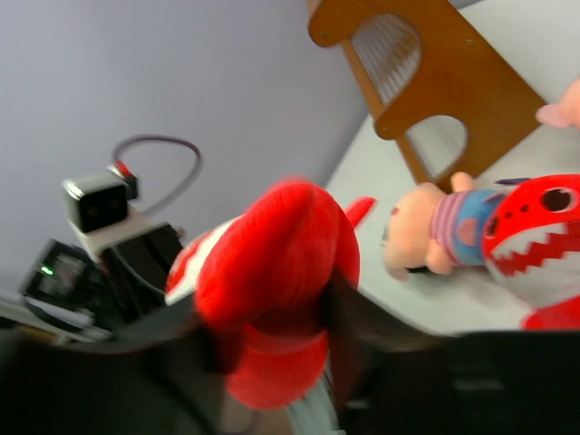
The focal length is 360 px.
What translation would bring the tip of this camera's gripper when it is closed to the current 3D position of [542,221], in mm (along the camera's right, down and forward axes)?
(200, -18, 127)

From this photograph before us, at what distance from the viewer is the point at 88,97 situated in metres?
0.73

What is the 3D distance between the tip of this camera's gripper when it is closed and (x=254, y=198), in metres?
0.75

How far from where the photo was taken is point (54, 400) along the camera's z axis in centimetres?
3.8

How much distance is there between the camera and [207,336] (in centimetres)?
8.8

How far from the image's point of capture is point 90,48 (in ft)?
2.32

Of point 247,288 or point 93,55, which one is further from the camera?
point 93,55

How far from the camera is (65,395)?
3.9 centimetres

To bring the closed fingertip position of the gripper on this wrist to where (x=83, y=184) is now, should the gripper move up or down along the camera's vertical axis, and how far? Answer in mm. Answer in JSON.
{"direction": "up", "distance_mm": 48}

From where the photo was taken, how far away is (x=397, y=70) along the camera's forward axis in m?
0.52

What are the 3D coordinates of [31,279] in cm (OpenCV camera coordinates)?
(-23.1, 5.2, 31.3)

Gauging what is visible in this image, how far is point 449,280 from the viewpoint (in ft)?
1.49

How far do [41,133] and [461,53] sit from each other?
779 mm

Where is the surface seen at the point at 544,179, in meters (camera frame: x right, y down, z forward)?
(0.210, -0.034, 0.295)

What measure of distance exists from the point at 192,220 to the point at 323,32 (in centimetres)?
59.0

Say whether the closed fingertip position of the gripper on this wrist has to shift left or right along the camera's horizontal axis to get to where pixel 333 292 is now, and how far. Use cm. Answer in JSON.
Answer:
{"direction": "right", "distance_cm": 1.7}

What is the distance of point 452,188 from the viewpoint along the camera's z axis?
0.48 metres

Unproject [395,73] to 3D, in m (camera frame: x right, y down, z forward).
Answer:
(0.151, -0.213, 0.519)

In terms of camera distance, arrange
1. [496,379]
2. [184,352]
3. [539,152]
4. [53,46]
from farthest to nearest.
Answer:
[53,46], [539,152], [184,352], [496,379]

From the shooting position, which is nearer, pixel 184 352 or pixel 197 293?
pixel 184 352

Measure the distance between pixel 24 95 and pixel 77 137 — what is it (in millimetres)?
116

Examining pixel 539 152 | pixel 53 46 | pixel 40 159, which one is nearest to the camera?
pixel 539 152

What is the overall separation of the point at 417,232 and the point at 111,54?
69.2 centimetres

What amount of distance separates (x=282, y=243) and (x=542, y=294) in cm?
26.6

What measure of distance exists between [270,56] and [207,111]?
188 millimetres

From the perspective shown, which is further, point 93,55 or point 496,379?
point 93,55

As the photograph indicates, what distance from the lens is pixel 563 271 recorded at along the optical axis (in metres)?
0.26
